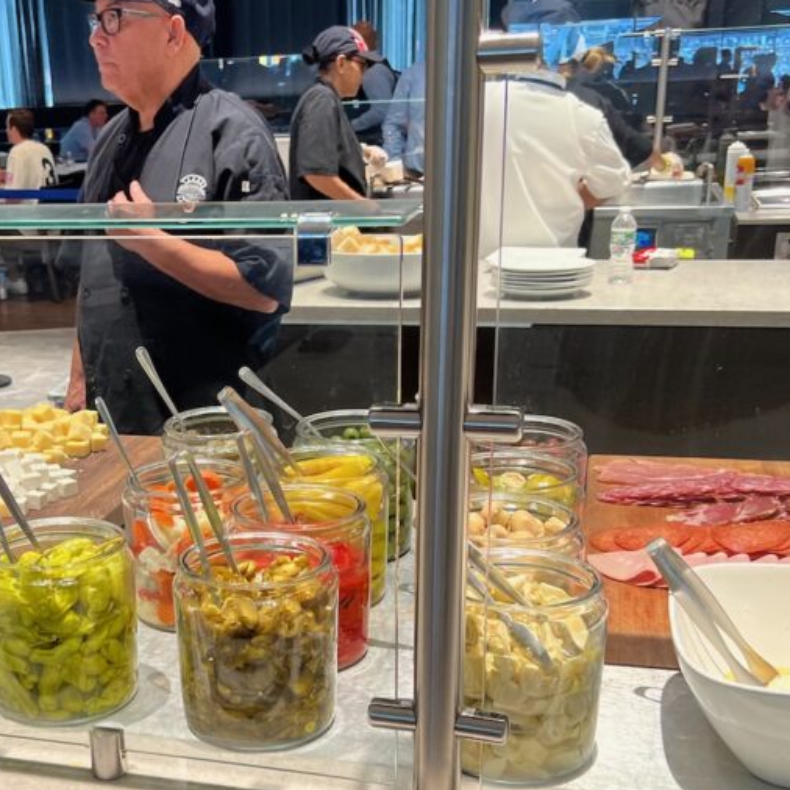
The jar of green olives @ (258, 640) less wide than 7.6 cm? No
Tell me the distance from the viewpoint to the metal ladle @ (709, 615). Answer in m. 1.236 m
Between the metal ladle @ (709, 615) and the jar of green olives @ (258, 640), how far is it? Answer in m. 0.332 m
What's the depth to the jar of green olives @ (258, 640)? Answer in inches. 46.6 in
